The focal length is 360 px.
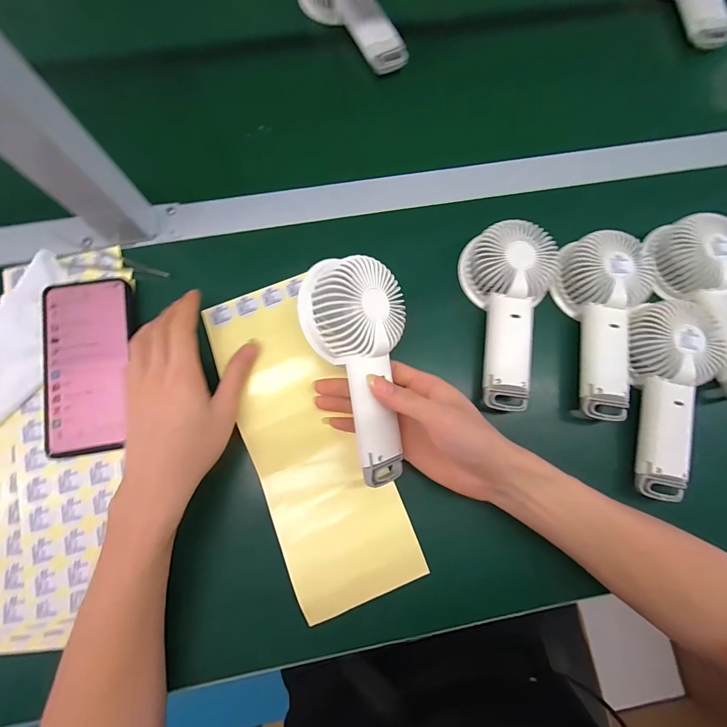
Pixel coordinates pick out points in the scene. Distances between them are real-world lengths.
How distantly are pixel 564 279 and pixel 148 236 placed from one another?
0.42 metres

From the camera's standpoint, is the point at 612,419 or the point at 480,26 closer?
the point at 612,419

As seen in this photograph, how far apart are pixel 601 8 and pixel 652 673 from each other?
94.2 cm

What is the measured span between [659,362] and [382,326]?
25.9cm

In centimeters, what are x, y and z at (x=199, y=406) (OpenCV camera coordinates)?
(-12.9, 3.4, 28.2)

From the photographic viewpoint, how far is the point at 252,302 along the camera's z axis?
0.35 m

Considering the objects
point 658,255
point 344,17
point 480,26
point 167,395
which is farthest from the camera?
point 480,26

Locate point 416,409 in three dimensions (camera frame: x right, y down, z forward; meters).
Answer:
(0.039, 0.034, 0.266)

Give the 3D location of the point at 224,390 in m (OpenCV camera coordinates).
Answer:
(-0.116, 0.023, 0.299)

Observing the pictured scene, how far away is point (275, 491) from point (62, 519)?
0.595 ft

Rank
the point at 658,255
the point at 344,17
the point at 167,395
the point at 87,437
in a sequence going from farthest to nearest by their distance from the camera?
the point at 344,17 → the point at 658,255 → the point at 87,437 → the point at 167,395

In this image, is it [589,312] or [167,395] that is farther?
[589,312]

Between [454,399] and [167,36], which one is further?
[167,36]

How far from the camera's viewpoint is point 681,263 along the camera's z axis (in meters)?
0.35

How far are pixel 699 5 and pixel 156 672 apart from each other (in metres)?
0.88

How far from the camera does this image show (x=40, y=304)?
0.34 m

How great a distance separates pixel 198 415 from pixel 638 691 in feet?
2.39

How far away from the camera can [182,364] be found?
0.29 metres

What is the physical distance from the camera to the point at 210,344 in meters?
0.34

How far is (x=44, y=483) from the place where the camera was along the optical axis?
316 mm

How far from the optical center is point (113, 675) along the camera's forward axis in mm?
234

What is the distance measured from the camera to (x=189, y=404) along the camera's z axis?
278 mm

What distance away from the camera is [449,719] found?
344mm
